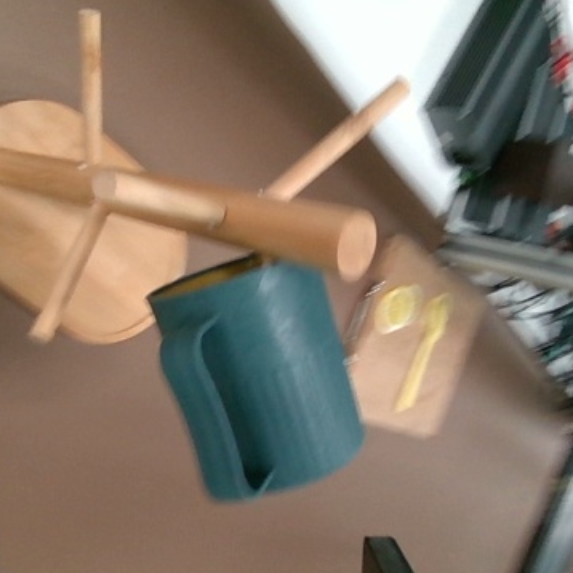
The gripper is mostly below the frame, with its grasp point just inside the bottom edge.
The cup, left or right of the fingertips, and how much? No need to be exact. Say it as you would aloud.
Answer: Right two centimetres.
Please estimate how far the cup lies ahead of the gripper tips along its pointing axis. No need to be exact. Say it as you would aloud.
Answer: Nine centimetres.
